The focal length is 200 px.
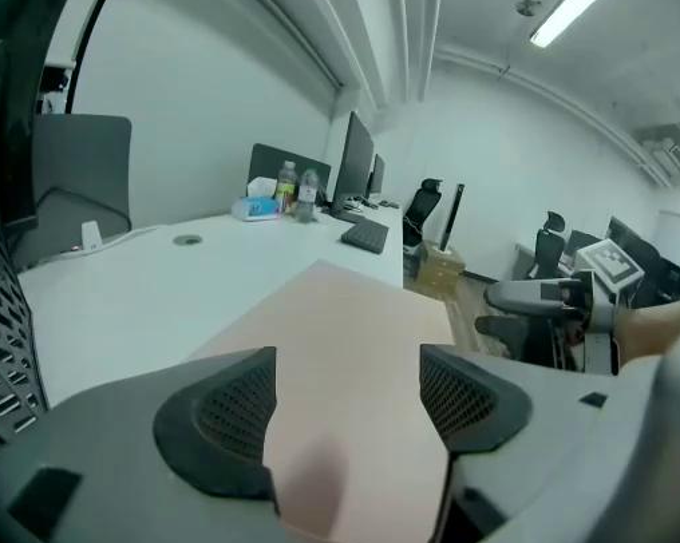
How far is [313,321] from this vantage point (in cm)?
22.5

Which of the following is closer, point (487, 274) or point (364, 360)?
point (364, 360)

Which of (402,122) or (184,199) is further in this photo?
(402,122)

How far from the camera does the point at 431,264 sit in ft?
7.13

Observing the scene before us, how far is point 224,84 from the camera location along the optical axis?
1.823ft

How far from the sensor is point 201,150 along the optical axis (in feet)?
2.05

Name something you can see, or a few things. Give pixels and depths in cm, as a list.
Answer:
- folder (342,363): 18.2 cm

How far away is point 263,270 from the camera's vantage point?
0.37 meters

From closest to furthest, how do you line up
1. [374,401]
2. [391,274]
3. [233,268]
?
[374,401]
[233,268]
[391,274]

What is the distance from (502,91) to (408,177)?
5.958 feet

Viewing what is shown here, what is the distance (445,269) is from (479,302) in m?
0.60

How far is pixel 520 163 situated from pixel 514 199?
1.631 feet

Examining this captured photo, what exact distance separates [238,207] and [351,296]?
1.684ft

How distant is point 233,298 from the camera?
0.28 m

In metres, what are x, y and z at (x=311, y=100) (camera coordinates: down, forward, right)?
(-1.209, 1.142, -0.222)

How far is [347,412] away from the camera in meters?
0.14

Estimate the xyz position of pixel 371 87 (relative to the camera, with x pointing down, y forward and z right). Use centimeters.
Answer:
(-189.9, 157.7, 30.7)

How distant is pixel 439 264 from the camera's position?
2.15 metres
